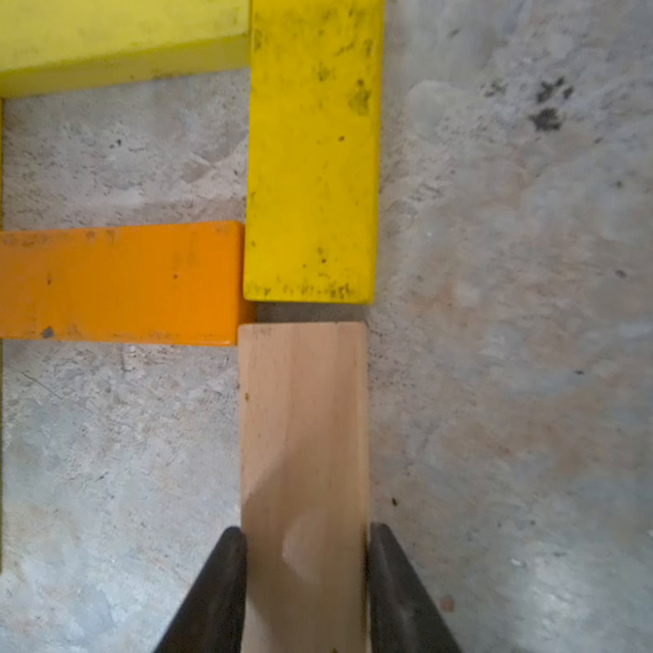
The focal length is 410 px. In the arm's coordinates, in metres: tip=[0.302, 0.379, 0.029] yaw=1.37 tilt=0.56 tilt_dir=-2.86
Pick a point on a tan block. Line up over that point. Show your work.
Tan block: pixel (302, 415)
Spot straight below the gripper: (303, 543)
Gap right in the image ~ 0.000 m
Gap up in the image ~ 0.028 m
Image right, in the arm's axes = (cos(yaw), sin(yaw)) = (cos(1.37), sin(1.37)) = (0.199, 0.980)
Image up, in the arm's axes = (-sin(yaw), cos(yaw)) = (-0.980, 0.199)
Move = gap right * image right + gap up * image up = 0.000 * (0.199, 0.980) + 0.028 * (-0.980, 0.199) = (-0.027, 0.006) m
Target = tip + move = (0.302, 0.379) + (-0.027, 0.006) = (0.275, 0.385) m
Length of the move = sqrt((-0.027)**2 + 0.006**2) = 0.028 m
Lined up already (within 0.02 m)? 0.028 >= 0.02, so no
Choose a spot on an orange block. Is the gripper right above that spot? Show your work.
Orange block: pixel (101, 281)
Spot straight below the gripper: (303, 543)
Gap right in the image ~ -0.054 m
Gap up in the image ~ 0.056 m
Image right, in the arm's axes = (cos(yaw), sin(yaw)) = (cos(1.37), sin(1.37)) = (0.199, 0.980)
Image up, in the arm's axes = (-sin(yaw), cos(yaw)) = (-0.980, 0.199)
Move = gap right * image right + gap up * image up = -0.054 * (0.199, 0.980) + 0.056 * (-0.980, 0.199) = (-0.066, -0.042) m
Target = tip + move = (0.302, 0.379) + (-0.066, -0.042) = (0.236, 0.337) m
Length of the move = sqrt((-0.066)**2 + (-0.042)**2) = 0.078 m
Lined up (within 0.02 m)? 0.078 >= 0.02, so no
